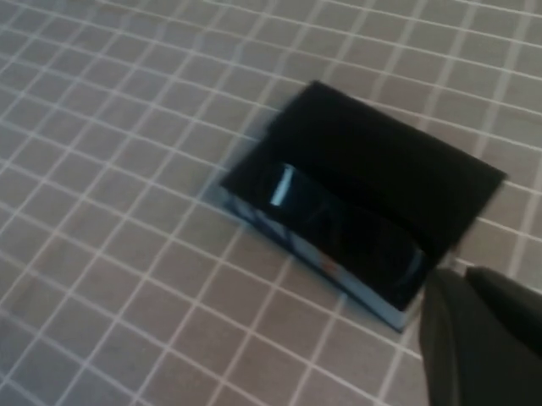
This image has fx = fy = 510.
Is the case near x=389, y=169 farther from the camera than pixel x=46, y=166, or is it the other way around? pixel x=46, y=166
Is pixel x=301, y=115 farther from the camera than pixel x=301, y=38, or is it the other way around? pixel x=301, y=38
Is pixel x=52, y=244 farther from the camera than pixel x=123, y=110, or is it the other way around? pixel x=123, y=110
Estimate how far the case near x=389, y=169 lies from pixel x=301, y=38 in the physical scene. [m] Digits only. 0.209
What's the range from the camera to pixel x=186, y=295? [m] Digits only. 0.390
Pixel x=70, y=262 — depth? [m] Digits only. 0.420
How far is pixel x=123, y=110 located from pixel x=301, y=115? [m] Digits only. 0.189
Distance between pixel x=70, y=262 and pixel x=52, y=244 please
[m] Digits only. 0.027
